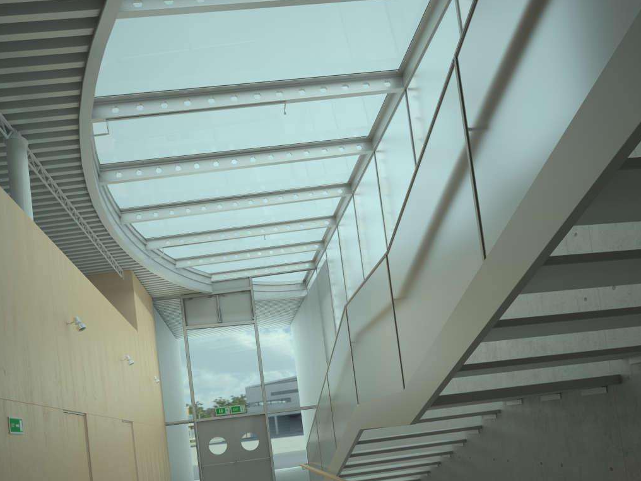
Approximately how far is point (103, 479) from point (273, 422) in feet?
25.8

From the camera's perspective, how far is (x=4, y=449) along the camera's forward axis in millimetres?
4224

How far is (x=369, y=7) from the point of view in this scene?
6.99 m

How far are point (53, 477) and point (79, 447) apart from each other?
46.9 inches

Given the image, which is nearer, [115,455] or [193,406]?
[115,455]

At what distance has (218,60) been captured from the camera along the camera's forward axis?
286 inches

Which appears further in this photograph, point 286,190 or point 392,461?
point 286,190

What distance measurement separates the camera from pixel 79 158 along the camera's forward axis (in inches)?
304

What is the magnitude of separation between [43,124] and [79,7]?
1.94m

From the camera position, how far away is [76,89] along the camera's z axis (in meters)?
6.38

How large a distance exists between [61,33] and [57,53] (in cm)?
29

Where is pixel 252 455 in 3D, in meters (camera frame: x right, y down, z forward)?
(-1.92, 5.85, 14.06)

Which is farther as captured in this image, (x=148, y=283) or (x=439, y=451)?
(x=148, y=283)

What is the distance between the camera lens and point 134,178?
29.6 feet

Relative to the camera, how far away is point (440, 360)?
118 inches

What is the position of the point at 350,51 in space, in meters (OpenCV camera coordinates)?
(0.37, -2.24, 7.64)

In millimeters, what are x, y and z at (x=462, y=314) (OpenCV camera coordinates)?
(717, 361, 2712)

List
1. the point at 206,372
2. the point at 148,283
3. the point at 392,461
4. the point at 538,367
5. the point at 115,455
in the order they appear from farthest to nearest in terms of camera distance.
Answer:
the point at 206,372 > the point at 148,283 > the point at 115,455 > the point at 392,461 > the point at 538,367

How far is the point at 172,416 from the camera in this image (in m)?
14.1

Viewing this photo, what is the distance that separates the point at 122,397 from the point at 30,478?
15.3 ft

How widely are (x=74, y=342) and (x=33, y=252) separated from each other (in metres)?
1.41

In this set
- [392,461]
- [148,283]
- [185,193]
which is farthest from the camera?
[148,283]

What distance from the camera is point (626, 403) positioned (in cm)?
366
